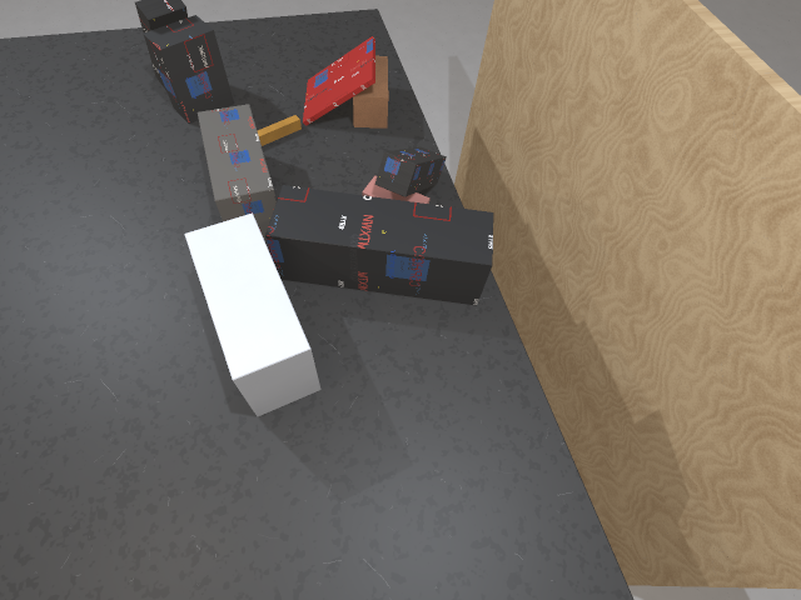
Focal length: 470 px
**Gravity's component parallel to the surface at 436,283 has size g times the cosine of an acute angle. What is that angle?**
~0 degrees

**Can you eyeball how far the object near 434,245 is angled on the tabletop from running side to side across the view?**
~7 degrees

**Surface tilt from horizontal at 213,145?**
~0 degrees

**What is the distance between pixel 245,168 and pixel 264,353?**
~26 centimetres

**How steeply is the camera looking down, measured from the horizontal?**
~59 degrees

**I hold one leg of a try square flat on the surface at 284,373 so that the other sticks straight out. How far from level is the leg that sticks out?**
~0 degrees

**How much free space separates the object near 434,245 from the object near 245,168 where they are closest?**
~1 centimetre

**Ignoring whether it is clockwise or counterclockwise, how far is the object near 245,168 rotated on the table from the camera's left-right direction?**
~71 degrees

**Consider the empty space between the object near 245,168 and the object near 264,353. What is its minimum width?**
~5 centimetres

